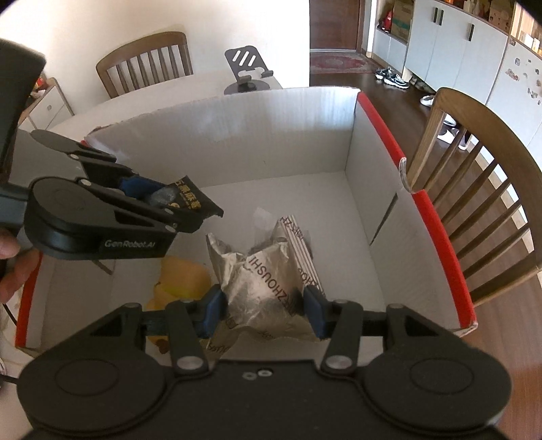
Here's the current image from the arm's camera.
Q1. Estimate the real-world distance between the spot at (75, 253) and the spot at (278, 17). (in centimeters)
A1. ~122.9 centimeters

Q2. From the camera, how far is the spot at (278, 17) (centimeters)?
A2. Looks like 82.7 centimeters.

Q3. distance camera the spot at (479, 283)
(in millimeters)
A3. 819 millimeters or so.

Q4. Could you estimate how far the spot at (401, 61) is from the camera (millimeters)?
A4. The depth is 1723 millimeters.

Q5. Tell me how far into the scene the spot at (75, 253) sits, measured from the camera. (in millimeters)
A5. The depth is 86 millimeters.

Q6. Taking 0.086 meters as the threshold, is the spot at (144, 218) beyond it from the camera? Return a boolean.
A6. true

